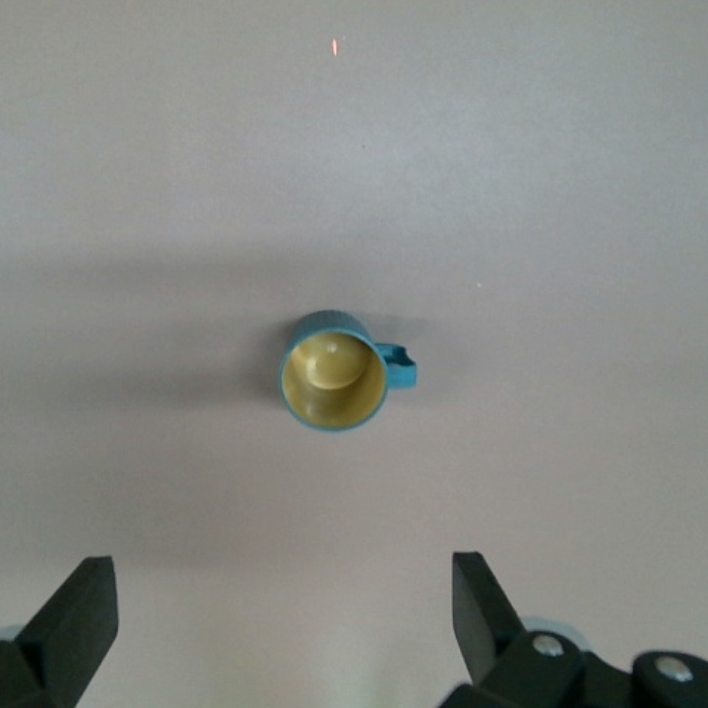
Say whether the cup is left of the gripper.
no
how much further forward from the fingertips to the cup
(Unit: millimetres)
351
